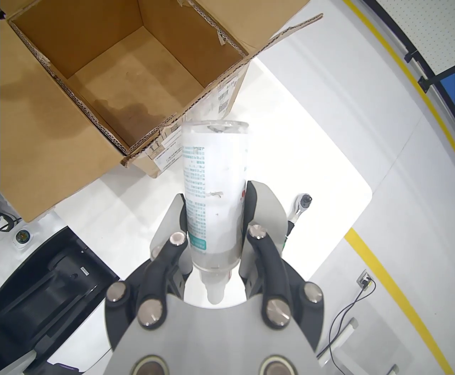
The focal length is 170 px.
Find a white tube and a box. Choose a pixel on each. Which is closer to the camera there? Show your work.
White tube: at (215, 150), depth ≈ 8.2 cm
Box: at (101, 82), depth ≈ 35.8 cm
Comparison: 8.2 < 35.8
Closer: white tube
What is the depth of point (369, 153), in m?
1.218
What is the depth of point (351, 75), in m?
1.251
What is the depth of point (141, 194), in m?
0.368
